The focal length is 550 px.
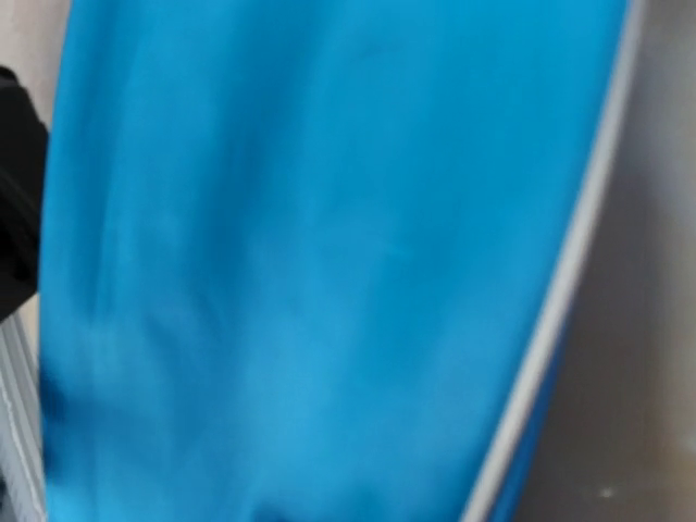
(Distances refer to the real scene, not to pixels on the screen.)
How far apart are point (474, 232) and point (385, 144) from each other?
19 millimetres

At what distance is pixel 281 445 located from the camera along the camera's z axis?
0.093 m

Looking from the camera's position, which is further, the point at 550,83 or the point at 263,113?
the point at 263,113

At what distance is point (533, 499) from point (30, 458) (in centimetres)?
32.6

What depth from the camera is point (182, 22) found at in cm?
9.4

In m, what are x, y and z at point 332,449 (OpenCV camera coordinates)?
(-0.002, 0.031, 0.088)

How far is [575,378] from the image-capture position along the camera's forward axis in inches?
3.23

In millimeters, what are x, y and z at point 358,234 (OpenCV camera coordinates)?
(2, -4, 83)

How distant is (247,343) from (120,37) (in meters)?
0.063

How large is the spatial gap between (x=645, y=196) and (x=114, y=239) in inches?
3.61

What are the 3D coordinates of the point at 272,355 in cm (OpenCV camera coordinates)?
(-1.2, 1.6, 9.3)

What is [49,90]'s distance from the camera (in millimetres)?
287

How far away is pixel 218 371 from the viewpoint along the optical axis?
0.324 feet

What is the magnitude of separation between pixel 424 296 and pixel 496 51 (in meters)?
0.034

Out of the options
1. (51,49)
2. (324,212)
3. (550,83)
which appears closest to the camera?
(550,83)

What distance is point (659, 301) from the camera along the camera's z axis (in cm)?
7.3

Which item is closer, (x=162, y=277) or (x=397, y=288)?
(x=397, y=288)

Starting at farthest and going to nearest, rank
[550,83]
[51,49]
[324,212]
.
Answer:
[51,49]
[324,212]
[550,83]

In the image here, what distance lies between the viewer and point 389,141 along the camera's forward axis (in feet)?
0.260

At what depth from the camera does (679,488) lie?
0.229ft

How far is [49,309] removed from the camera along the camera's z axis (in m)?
0.106

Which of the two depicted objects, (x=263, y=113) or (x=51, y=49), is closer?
(x=263, y=113)
